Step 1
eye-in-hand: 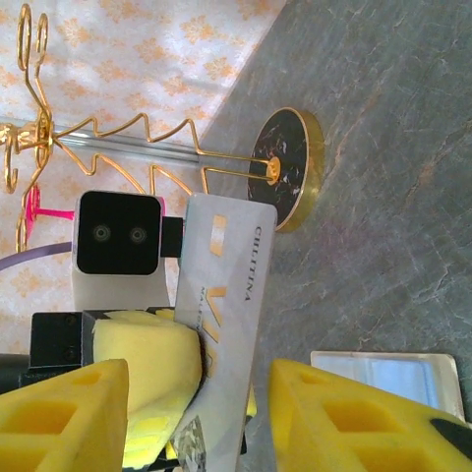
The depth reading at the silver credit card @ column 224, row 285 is 10.4 cm.
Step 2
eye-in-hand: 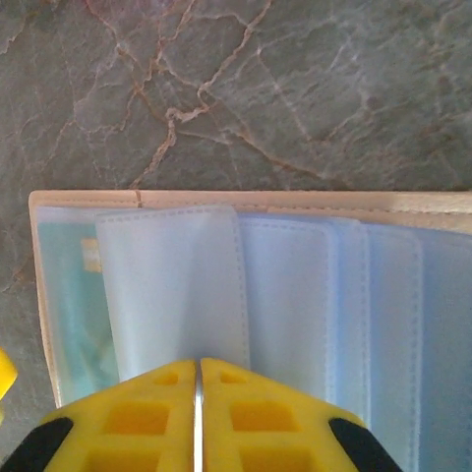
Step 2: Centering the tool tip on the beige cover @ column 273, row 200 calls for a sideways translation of 1.6 cm to the right.
